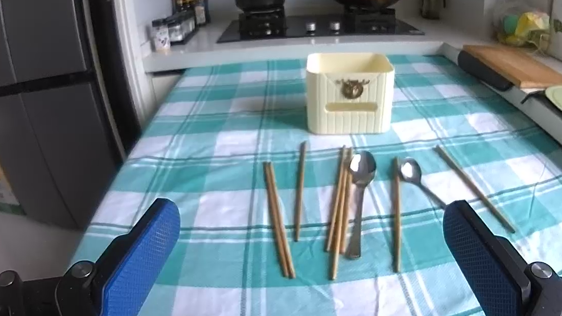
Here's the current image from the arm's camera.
Q1. If the small spoon near (410, 169) is the target, which direction of camera turn would worsen the aim, left or right?
A1. left

Q2. Making a two-panel strip of the stove near (274, 23) and the small spoon near (410, 169) arranged as they are in the photo, which panel goes on the right, the stove near (274, 23) or the small spoon near (410, 169)?
A2. the small spoon

Q3. Is the large spoon near (361, 166) the wrong answer to 'which is more to the right in this image, the large spoon near (361, 166) or the stove near (274, 23)?'
A3. no

Q4. Would the stove near (274, 23) lead if the small spoon near (410, 169) and the stove near (274, 23) got reeled in toward the camera together?
A4. no

